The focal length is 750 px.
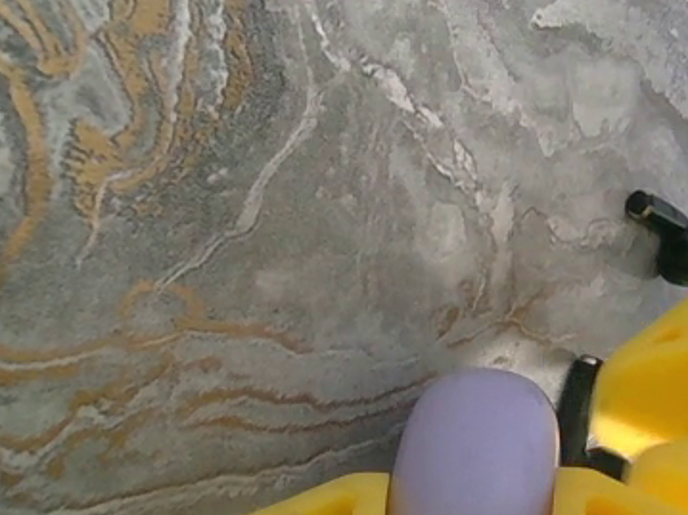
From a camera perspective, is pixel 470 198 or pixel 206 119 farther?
pixel 470 198

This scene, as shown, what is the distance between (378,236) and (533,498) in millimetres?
41

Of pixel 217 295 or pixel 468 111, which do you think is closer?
pixel 217 295

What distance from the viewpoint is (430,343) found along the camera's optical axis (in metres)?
0.12

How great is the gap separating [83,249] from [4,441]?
0.02 m

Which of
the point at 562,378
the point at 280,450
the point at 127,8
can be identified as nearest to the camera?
the point at 127,8

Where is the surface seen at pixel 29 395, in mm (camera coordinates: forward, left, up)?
(79, 30, -13)

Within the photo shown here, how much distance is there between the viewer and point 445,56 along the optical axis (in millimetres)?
109

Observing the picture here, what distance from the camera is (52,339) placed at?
79 mm

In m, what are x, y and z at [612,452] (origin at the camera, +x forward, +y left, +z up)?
(0.135, -0.050, -0.036)

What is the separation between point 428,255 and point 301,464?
0.04 meters

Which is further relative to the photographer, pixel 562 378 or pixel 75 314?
pixel 562 378

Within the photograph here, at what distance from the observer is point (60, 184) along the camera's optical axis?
0.08m

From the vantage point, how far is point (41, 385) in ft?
0.26

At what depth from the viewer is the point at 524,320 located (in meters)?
0.13

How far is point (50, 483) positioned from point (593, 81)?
0.355 feet

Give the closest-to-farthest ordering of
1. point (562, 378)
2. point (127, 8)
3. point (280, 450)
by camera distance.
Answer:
point (127, 8) → point (280, 450) → point (562, 378)

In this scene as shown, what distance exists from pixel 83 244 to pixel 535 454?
54 millimetres

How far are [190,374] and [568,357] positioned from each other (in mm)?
81

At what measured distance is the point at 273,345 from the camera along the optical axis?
9.7 cm

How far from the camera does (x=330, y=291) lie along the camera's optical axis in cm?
10.2

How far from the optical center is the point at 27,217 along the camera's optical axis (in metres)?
0.08

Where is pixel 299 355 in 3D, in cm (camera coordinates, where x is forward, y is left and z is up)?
(10.0, 0.5, -1.3)
